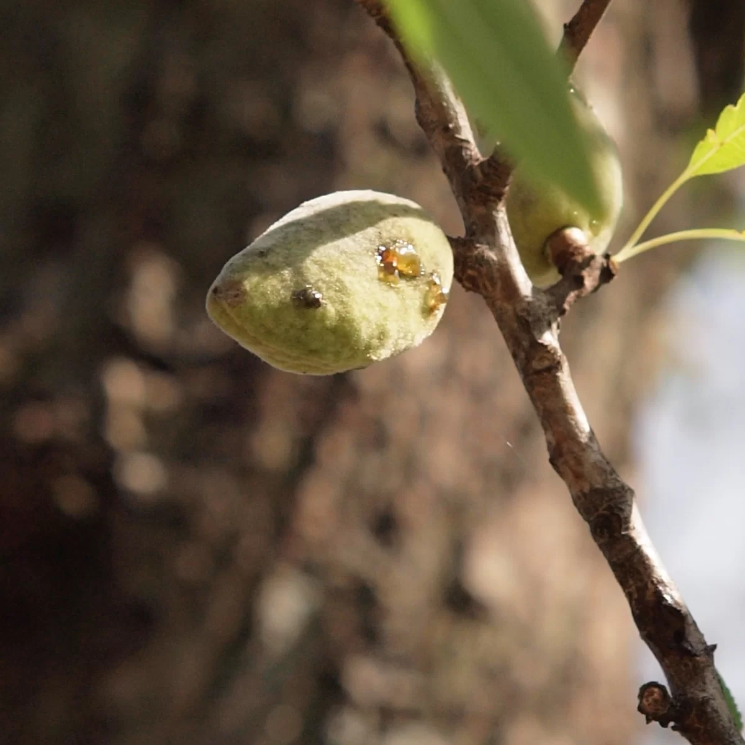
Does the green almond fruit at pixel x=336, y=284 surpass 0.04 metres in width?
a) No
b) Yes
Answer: a) No
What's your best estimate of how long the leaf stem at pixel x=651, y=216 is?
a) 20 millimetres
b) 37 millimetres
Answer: a) 20 millimetres
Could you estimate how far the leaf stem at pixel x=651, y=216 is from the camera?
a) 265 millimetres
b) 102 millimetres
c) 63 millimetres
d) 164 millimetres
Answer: a) 265 millimetres
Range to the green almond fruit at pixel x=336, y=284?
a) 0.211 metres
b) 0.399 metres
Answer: a) 0.211 metres
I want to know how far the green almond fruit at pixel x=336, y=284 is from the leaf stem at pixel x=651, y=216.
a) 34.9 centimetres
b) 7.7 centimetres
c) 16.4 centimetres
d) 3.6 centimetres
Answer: b) 7.7 centimetres
